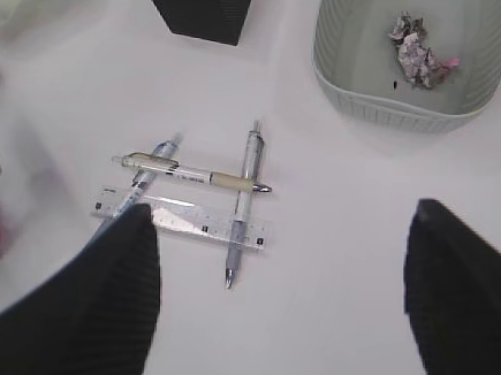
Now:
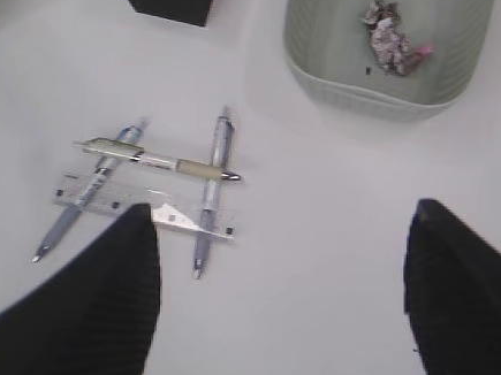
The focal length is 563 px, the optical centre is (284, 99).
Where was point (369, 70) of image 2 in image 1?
[396, 84]
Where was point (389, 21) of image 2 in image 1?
[416, 36]
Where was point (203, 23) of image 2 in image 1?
[235, 42]
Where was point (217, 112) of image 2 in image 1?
[248, 126]
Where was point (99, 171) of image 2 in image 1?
[136, 185]
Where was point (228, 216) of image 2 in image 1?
[259, 227]
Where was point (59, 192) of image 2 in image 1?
[98, 205]
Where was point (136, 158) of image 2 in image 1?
[171, 171]
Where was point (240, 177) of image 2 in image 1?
[270, 189]
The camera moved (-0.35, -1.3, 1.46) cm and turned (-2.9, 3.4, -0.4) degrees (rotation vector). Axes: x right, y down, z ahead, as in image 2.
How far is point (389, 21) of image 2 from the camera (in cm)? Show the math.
Same point in image 1: (416, 36)
Lens distortion: small
Corrected for the turn = (416, 36) rotated by (2.9, -3.4, 0.4) degrees = (383, 9)
Parallax in y = 9 - 21 = -12 px
Pixels from centre = 9 - 99 = -90 px
Depth = (focal length * move down - pixels from centre * move ahead) / parallax = (563 * (-1.3) - (-90) * 1.46) / (-12) = (-731.9 - (-131.4)) / (-12) = -600.5 / (-12) = 50.0 cm
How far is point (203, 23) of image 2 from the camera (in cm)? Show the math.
Same point in image 1: (235, 42)
Lens distortion: small
Corrected for the turn = (235, 42) rotated by (2.9, -3.4, 0.4) degrees = (201, 12)
Parallax in y = 12 - 23 = -11 px
Pixels from centre = 12 - 99 = -87 px
Depth = (focal length * move down - pixels from centre * move ahead) / parallax = (563 * (-1.3) - (-87) * 1.46) / (-11) = (-731.9 - (-127.02)) / (-11) = -604.88 / (-11) = 55.0 cm
